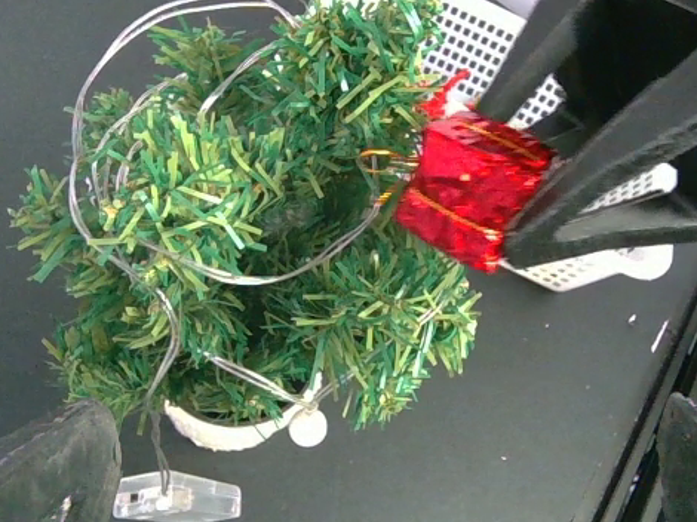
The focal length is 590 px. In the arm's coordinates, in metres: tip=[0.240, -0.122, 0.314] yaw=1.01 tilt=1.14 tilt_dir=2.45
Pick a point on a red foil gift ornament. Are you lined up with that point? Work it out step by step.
Red foil gift ornament: pixel (482, 168)
Going straight down, the gripper lands: below the image
Gap right in the image ≈ 0.028 m
Gap up in the image ≈ 0.079 m
Image right, in the arm's axes = (cos(yaw), sin(yaw)) = (cos(1.01), sin(1.01)) = (0.532, 0.847)
Image up, in the arm's axes = (-sin(yaw), cos(yaw)) = (-0.847, 0.532)
Move = gap right × image right + gap up × image up = 0.028 × (0.532, 0.847) + 0.079 × (-0.847, 0.532) = (-0.052, 0.066) m
Goal = tip + move = (0.240, -0.122) + (-0.052, 0.066) = (0.188, -0.056) m
Length of the move = √((-0.052)² + 0.066²) = 0.084 m
Lined up (within 0.02 m)? 0.084 ≥ 0.02, so no
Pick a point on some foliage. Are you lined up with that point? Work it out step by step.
Foliage: pixel (242, 190)
Going straight down, the gripper lands: below the image
Gap right in the image ≈ -0.035 m
Gap up in the image ≈ 0.095 m
Image right, in the arm's axes = (cos(yaw), sin(yaw)) = (cos(1.01), sin(1.01)) = (0.532, 0.847)
Image up, in the arm's axes = (-sin(yaw), cos(yaw)) = (-0.847, 0.532)
Move = gap right × image right + gap up × image up = -0.035 × (0.532, 0.847) + 0.095 × (-0.847, 0.532) = (-0.099, 0.021) m
Goal = tip + move = (0.240, -0.122) + (-0.099, 0.021) = (0.141, -0.101) m
Length of the move = √((-0.099)² + 0.021²) = 0.101 m
Lined up (within 0.02 m)? 0.101 ≥ 0.02, so no
